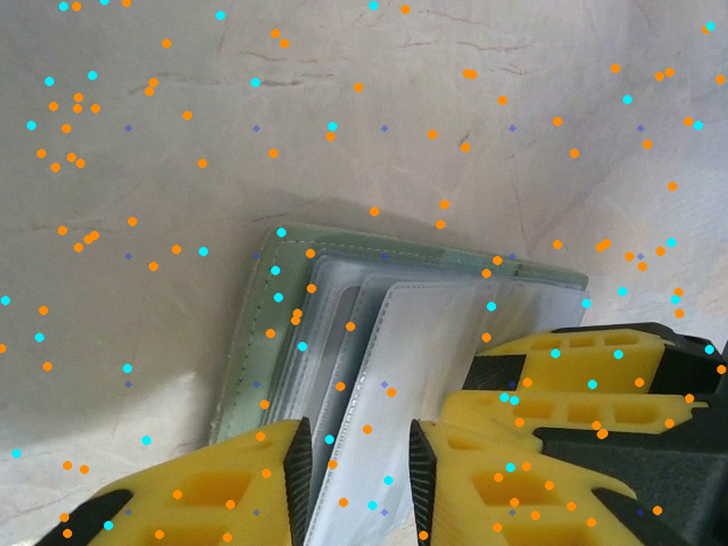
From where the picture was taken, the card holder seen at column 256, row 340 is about 0.103m away.
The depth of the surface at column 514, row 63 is 0.123m.
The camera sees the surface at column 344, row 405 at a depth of 0.115m.
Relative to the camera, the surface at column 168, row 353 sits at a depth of 0.095m.
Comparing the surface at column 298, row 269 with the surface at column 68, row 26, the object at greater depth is the surface at column 298, row 269.
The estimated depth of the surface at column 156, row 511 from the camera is 0.057m.
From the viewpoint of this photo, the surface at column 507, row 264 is 0.156m away.
